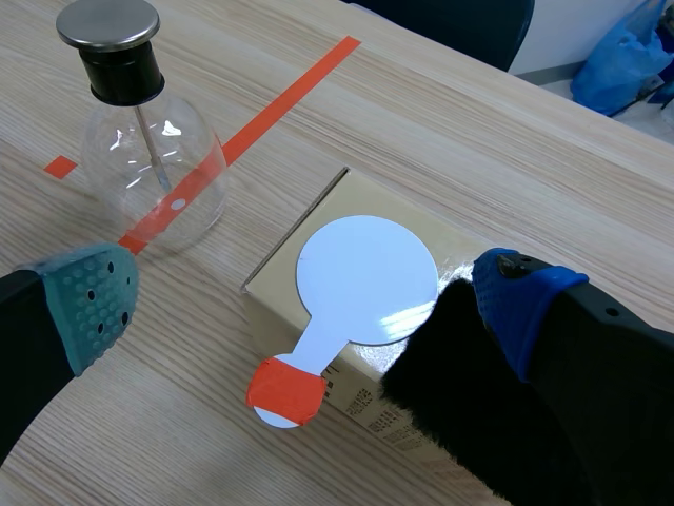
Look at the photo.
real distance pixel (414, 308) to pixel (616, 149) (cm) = 37.7
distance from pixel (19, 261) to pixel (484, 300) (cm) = 33.4
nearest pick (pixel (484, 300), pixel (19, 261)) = pixel (484, 300)
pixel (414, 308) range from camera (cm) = 19.5
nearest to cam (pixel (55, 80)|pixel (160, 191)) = pixel (160, 191)
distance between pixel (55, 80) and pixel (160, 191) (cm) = 24.7
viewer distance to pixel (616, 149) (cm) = 43.4
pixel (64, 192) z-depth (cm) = 33.4
